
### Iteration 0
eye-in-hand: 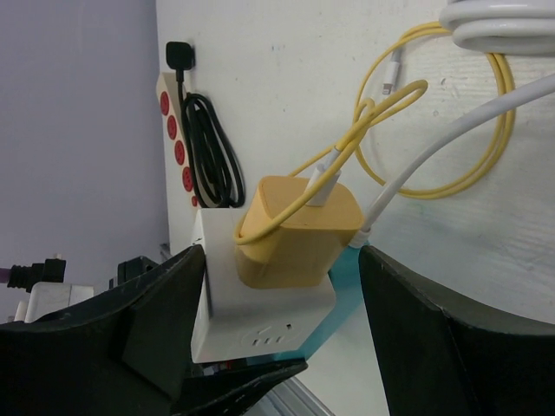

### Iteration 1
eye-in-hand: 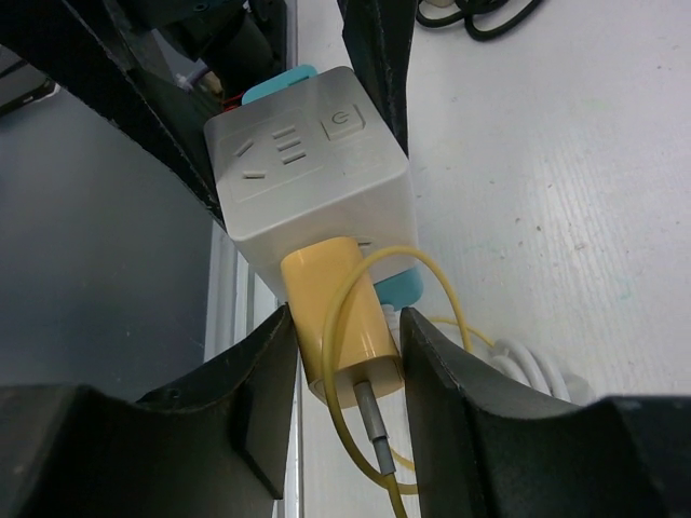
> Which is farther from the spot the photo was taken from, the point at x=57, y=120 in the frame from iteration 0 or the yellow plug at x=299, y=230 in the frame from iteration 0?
Probably the point at x=57, y=120 in the frame from iteration 0.
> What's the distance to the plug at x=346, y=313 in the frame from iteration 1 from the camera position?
I'd estimate 4.9 in.
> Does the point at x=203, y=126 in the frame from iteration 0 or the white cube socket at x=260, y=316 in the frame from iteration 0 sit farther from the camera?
The point at x=203, y=126 in the frame from iteration 0 is the farther one.
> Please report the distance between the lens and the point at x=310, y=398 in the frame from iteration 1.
About 12.5 in.
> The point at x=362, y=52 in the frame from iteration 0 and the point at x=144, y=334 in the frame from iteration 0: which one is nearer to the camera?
That would be the point at x=144, y=334 in the frame from iteration 0.
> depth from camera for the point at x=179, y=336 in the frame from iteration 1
15.0 in from the camera.
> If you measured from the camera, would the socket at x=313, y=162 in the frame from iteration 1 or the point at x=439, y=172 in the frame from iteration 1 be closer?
Should be the socket at x=313, y=162 in the frame from iteration 1.
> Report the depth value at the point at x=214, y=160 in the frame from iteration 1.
That's 5.6 in.
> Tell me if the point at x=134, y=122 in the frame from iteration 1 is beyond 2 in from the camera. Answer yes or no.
Yes.
